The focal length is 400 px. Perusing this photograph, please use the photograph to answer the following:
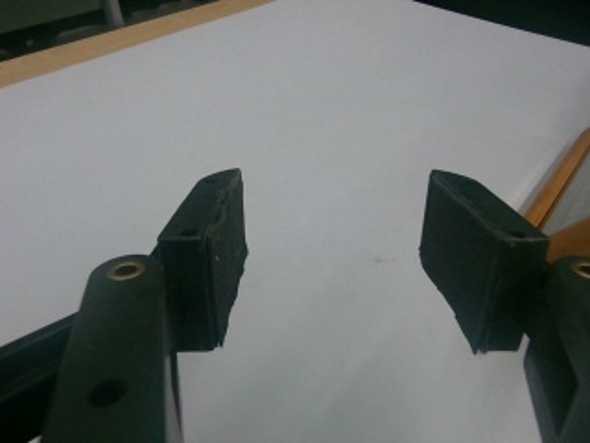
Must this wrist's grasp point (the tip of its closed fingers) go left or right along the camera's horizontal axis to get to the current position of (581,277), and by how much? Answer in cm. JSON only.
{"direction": "right", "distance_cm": 4.2}

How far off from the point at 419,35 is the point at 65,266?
0.435 metres

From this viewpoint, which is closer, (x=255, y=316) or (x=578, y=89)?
(x=255, y=316)

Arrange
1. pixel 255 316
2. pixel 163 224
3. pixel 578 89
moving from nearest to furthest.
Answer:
pixel 255 316
pixel 163 224
pixel 578 89

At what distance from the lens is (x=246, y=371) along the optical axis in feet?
0.522

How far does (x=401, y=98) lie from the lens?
13.38 inches

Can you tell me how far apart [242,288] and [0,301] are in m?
0.105

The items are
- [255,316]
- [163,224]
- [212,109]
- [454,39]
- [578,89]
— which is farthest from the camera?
[454,39]

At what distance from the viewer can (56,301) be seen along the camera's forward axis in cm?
18.0

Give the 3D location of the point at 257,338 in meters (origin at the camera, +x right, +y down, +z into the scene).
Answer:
(-0.016, 0.050, 0.170)

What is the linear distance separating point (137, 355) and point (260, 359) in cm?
11.2

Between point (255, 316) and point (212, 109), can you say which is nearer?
point (255, 316)

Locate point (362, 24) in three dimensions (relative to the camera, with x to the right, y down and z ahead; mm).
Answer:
(81, -234, 474)

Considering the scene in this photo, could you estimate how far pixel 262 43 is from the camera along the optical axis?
42.0 centimetres

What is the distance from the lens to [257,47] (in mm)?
410

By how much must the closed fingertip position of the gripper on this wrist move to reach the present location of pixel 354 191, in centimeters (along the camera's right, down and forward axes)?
(2.8, -1.4, 13.7)

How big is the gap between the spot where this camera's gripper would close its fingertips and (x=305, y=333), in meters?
0.084

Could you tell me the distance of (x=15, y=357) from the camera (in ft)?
0.226

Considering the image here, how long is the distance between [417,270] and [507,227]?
0.126 meters

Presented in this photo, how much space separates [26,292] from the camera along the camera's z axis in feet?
0.600

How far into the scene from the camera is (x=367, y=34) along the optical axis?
0.454 meters

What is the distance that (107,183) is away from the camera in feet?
0.791

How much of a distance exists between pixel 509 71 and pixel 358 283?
12.92 inches

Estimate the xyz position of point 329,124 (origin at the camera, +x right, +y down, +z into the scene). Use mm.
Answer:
(26, -73, 303)

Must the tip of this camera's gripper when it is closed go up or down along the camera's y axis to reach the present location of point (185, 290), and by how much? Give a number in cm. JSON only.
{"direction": "down", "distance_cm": 1.9}

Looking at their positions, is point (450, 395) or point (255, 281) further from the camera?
point (255, 281)

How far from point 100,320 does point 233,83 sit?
1.025 ft
